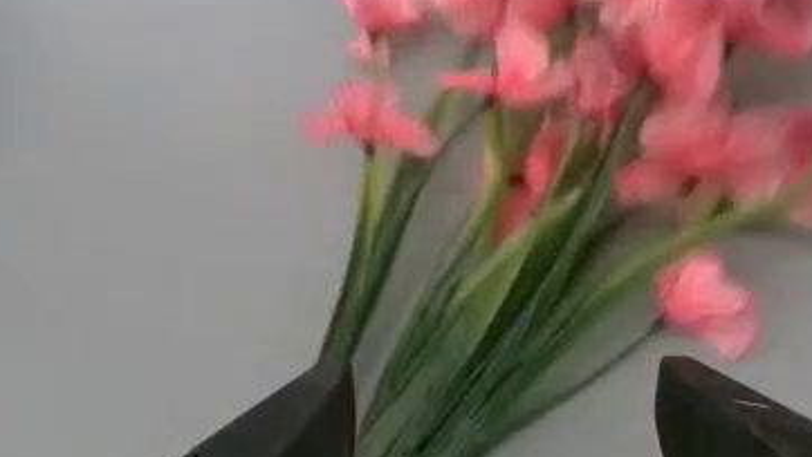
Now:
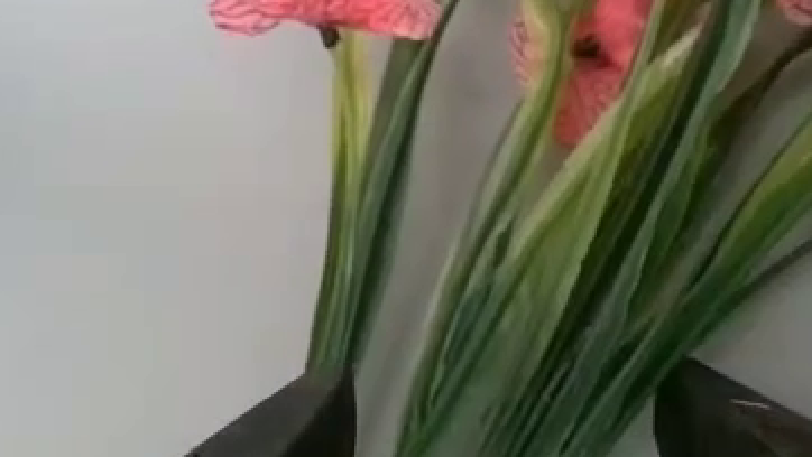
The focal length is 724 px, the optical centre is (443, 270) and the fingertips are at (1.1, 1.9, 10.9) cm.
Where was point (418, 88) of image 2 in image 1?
[418, 189]
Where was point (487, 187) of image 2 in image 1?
[448, 254]
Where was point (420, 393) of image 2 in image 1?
[393, 367]
